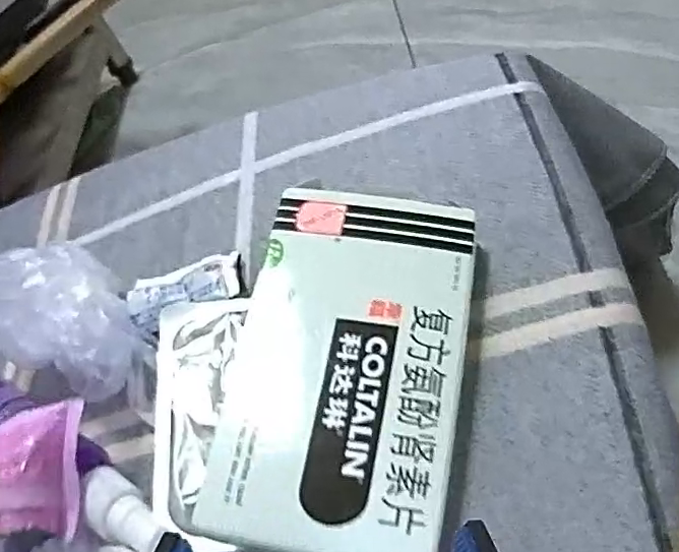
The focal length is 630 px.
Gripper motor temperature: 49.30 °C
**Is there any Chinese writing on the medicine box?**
Yes, there is.

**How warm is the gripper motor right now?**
The gripper motor is at 49.30 °C.

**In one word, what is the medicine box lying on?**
Tablecloth

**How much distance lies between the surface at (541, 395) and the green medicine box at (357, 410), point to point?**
My estimate is 0.060 m.

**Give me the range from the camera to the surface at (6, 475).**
Around 0.176 m.

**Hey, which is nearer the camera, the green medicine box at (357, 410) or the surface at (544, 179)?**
That's the green medicine box at (357, 410).

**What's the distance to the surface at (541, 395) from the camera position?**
It's roughly 0.189 m from the lens.

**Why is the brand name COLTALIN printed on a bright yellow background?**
The background behind the COLTALIN name is actually black, not yellow.

